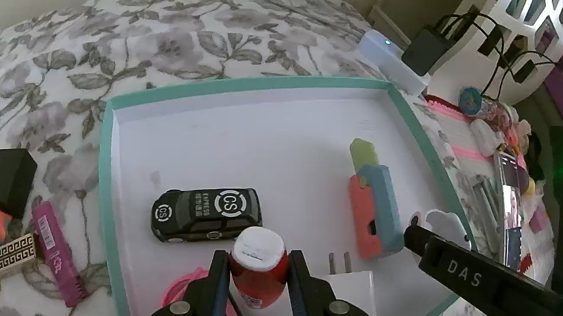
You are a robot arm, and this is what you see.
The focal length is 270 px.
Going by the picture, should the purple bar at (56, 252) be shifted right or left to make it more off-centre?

left

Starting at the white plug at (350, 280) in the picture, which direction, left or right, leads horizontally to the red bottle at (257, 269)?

left

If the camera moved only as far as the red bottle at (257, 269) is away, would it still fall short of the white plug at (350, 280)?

yes

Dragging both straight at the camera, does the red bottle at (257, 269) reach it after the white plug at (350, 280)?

no

